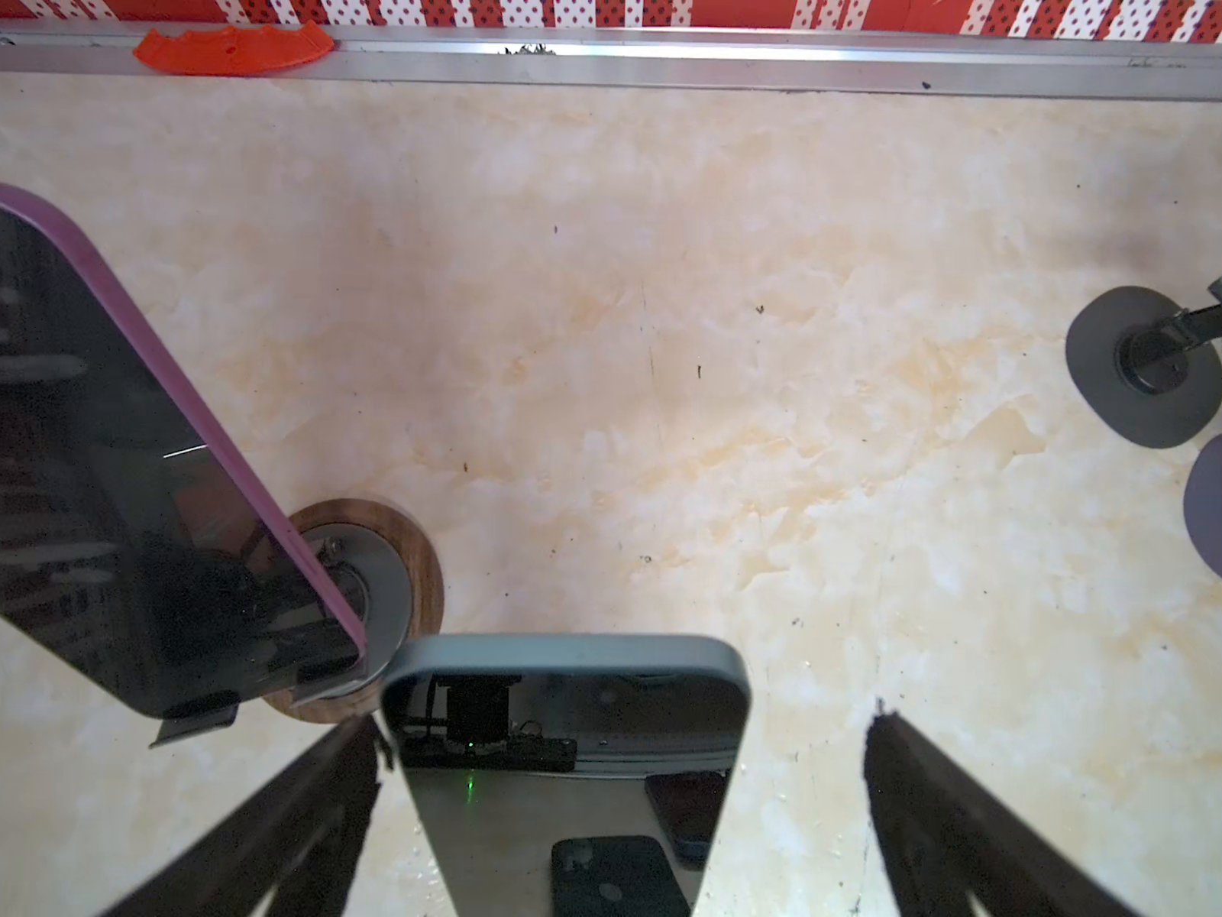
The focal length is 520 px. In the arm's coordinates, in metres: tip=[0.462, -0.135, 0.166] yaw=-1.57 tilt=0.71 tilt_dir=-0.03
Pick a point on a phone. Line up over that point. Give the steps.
Phone: at (536, 727)
Where the gripper would land: (614, 742)
Error right in the image: about -0.015 m
Error up in the image: about 0.002 m
Image right, in the arm's axes = (cos(yaw), sin(yaw)) = (cos(-1.57), sin(-1.57)) = (0.001, -1.000)
Image up, in the arm's axes = (-sin(yaw), cos(yaw)) = (1.000, 0.001)
Move = error right * image right + error up * image up = -0.015 * (0.001, -1.000) + 0.002 * (1.000, 0.001) = (0.002, 0.015) m
New position = tip + move = (0.462, -0.135) + (0.002, 0.015) = (0.464, -0.120) m
Length of the move = sqrt(0.002^2 + 0.015^2) = 0.015 m
Lined up already (within 0.02 m)? 0.015 < 0.02, so yes
